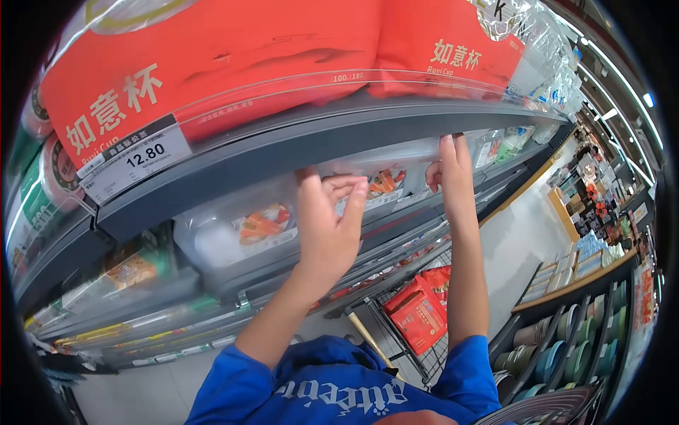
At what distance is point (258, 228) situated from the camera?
309 millimetres

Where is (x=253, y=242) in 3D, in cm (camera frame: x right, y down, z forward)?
(-13.1, 3.4, 32.2)

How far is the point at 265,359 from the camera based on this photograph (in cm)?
29.1

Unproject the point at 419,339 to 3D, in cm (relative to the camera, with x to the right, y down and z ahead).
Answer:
(41.5, 60.1, 93.0)

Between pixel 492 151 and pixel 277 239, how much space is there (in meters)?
0.655

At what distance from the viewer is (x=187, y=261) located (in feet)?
1.018

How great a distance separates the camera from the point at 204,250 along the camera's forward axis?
0.287 metres

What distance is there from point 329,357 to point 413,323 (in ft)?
2.111

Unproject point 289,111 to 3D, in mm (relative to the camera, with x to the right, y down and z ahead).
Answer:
(-39, -87, 157)

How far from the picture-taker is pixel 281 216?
0.315 m

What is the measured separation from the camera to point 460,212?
27.0 centimetres

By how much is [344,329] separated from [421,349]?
69.0 cm

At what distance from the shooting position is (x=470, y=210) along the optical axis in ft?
0.890

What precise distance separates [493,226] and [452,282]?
243.3cm

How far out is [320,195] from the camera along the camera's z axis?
0.720ft

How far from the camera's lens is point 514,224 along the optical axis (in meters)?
2.274

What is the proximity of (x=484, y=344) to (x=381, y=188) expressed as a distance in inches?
14.02

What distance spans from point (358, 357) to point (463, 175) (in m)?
0.529

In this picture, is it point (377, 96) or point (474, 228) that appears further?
point (474, 228)
